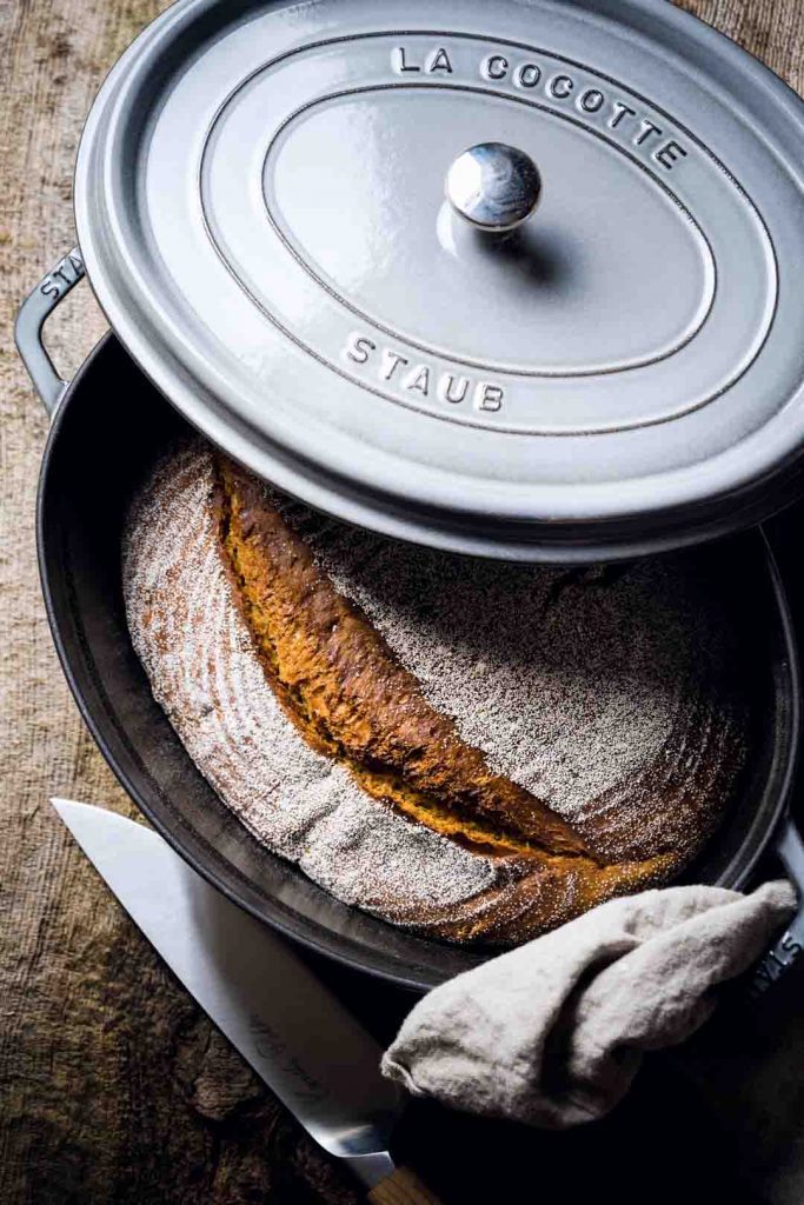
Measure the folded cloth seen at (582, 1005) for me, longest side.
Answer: My estimate is 172 mm.
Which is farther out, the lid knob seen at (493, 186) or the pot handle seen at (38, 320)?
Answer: The pot handle is the more distant one.
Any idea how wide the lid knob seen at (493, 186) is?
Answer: I'd put it at 34 mm.
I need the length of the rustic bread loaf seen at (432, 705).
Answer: Roughly 274 mm.
